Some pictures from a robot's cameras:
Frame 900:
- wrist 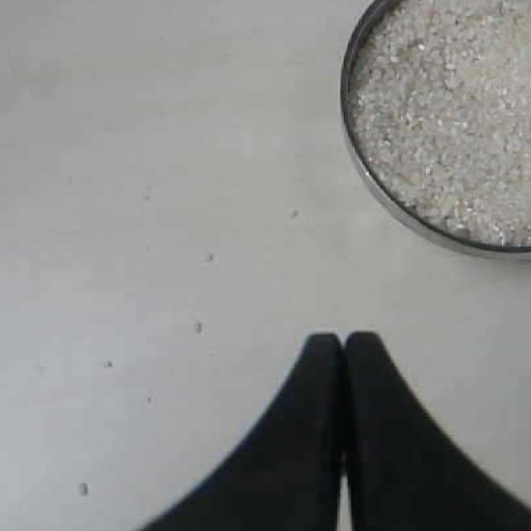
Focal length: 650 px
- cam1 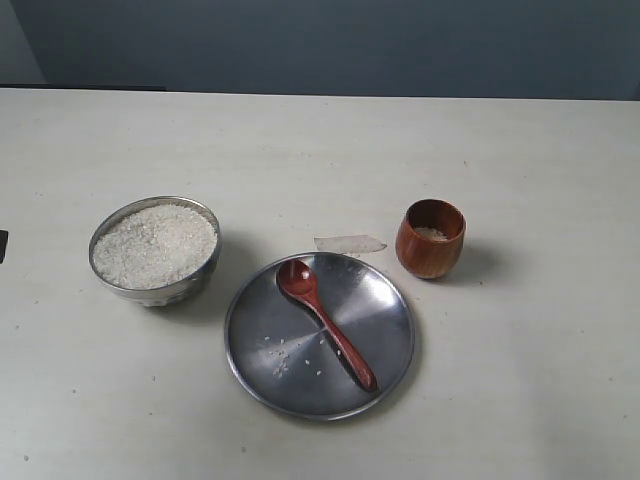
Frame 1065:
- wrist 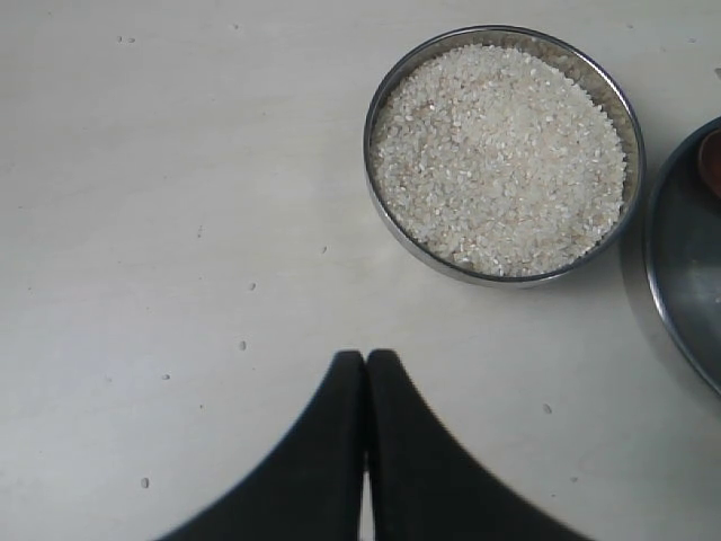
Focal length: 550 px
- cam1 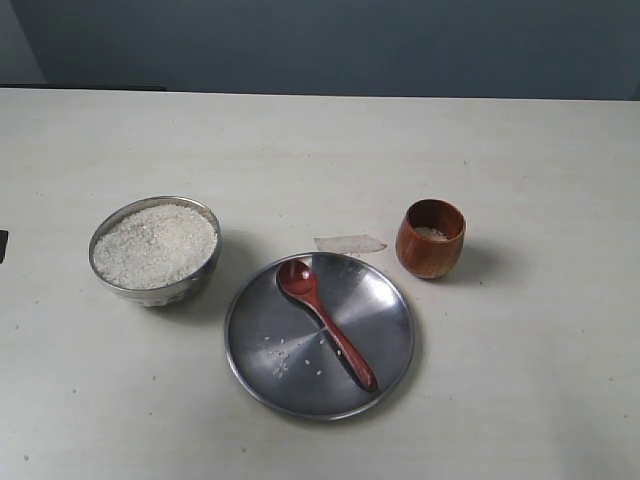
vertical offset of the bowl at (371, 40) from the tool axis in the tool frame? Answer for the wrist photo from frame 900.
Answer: Up by 1.6 inches
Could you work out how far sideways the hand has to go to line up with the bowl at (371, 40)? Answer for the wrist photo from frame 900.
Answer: Right by 0.6 inches
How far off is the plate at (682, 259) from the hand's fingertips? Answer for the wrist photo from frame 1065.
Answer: About 10.7 inches
